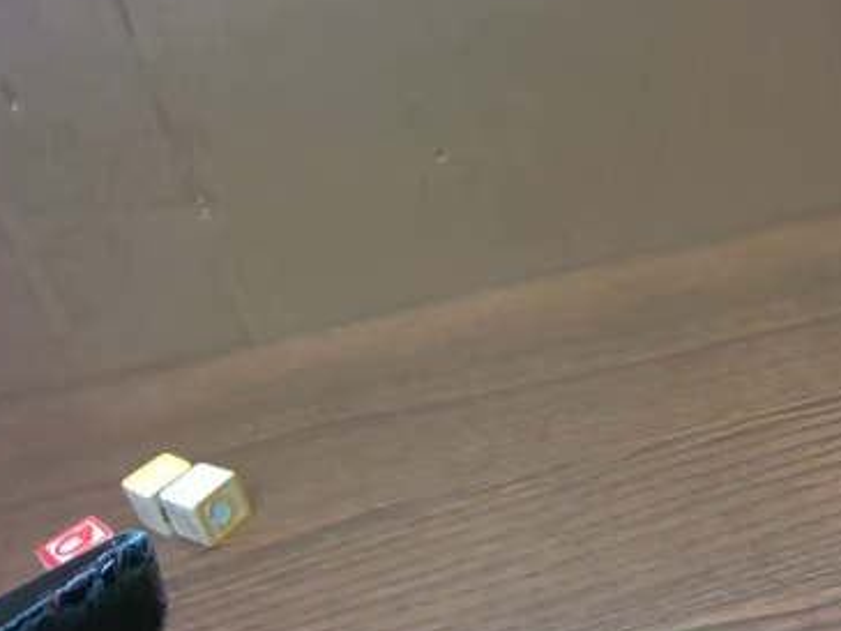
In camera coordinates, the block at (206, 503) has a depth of 39.6 cm.
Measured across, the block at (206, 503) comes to 4.2 cm.
